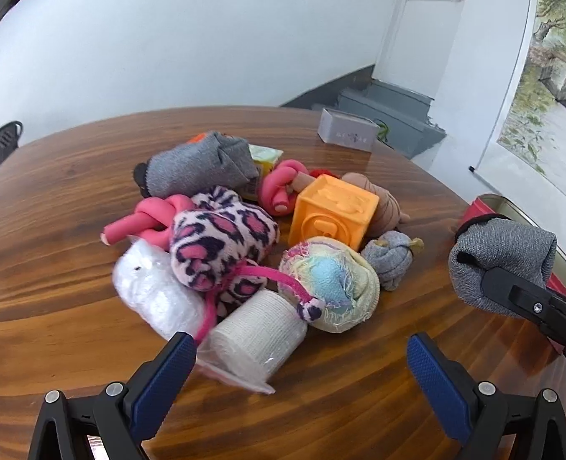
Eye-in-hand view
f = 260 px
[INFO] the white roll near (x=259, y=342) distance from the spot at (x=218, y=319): 40 mm
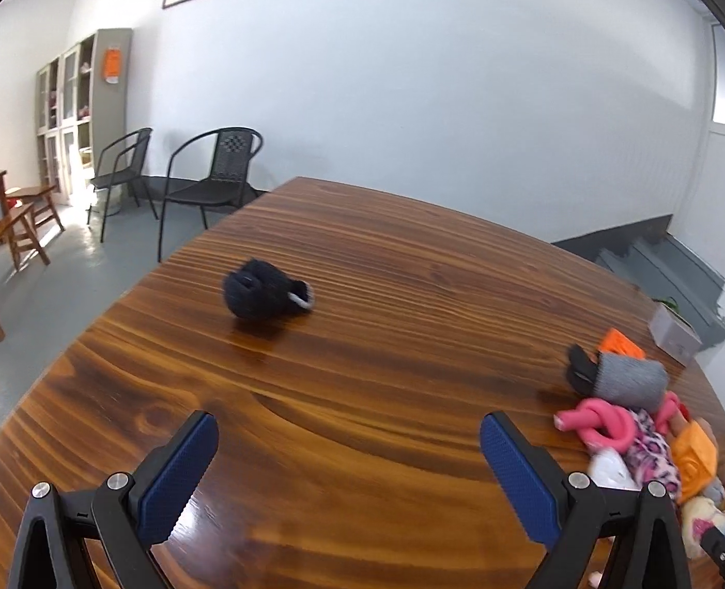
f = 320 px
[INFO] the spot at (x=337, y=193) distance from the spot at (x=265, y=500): 573 mm
